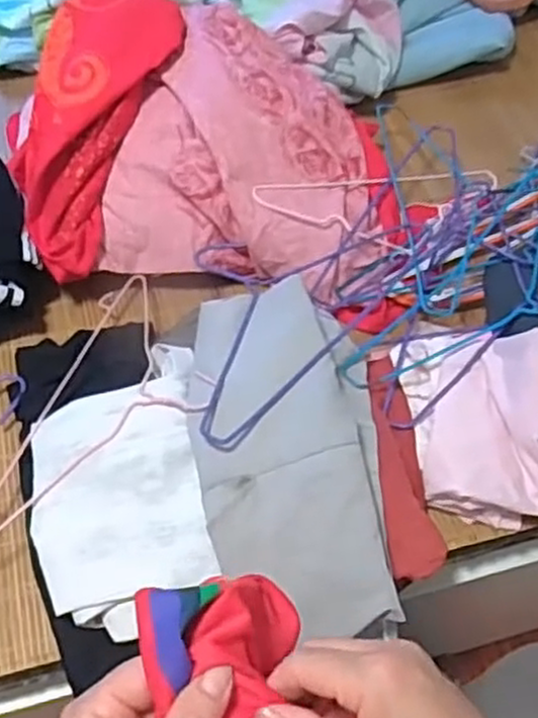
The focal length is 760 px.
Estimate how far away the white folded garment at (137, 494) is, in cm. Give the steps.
Opposite edges: (102, 393), (132, 640)
Actual size ~ 23.4 cm
Apparent size = sqrt((132 - 102)**2 + (640 - 393)**2) = 249 px
Depth = focal length * actual size / apparent size = 760 * 23.4 / 249 = 71.4 cm
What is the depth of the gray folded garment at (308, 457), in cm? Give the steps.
Opposite edges: (281, 281), (348, 637)
Actual size ~ 33.6 cm
Apparent size = sqrt((348 - 281)**2 + (637 - 281)**2) = 362 px
Depth = focal length * actual size / apparent size = 760 * 33.6 / 362 = 70.5 cm
